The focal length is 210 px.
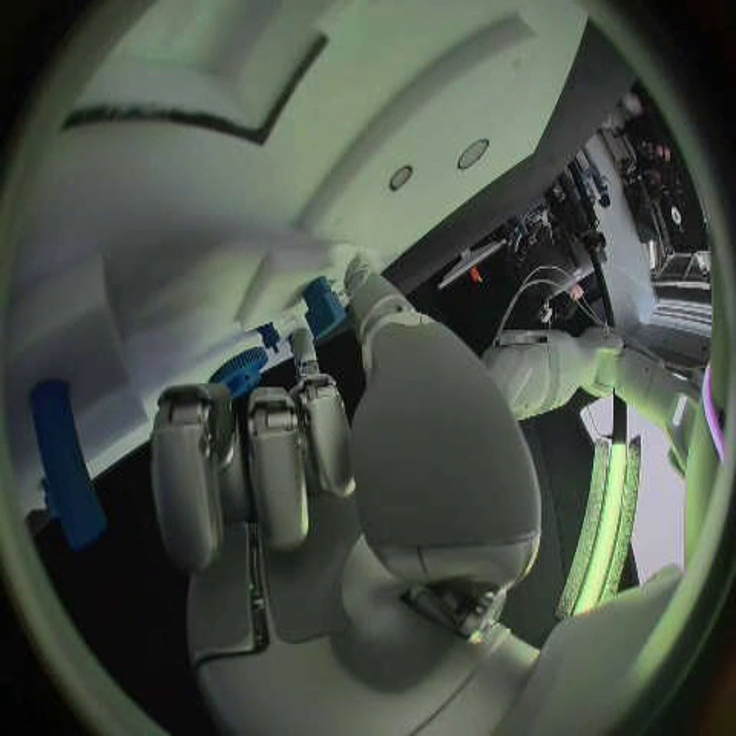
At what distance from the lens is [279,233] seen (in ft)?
0.25

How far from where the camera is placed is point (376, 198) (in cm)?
8.5

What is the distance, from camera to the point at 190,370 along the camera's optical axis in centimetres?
11.8

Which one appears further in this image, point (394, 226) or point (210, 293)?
point (394, 226)

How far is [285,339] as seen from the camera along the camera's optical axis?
0.23 m

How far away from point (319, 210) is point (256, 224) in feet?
0.08

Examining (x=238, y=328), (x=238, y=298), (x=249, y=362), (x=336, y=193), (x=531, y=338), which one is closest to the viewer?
(x=336, y=193)

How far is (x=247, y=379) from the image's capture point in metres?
0.18

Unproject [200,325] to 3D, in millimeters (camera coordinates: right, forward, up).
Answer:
(-85, 88, 17)

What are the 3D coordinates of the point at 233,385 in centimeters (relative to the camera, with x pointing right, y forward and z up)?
(-12.1, 17.3, -1.4)

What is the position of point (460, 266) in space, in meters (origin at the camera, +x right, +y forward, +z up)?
(0.714, 1.335, 0.590)

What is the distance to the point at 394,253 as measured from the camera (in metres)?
0.19

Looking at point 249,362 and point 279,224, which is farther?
point 249,362

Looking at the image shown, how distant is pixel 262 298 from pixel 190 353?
0.187 ft

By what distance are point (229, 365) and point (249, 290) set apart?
0.09m

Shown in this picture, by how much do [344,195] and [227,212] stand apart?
0.04m

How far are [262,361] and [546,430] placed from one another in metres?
2.38

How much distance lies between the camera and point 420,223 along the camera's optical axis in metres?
0.15

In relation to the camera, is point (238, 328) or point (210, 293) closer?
point (210, 293)

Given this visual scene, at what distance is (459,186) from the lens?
11.5 cm

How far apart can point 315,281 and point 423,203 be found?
82mm

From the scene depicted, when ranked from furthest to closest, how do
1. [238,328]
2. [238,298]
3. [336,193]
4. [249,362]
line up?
[249,362] → [238,328] → [238,298] → [336,193]

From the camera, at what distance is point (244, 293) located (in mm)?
95
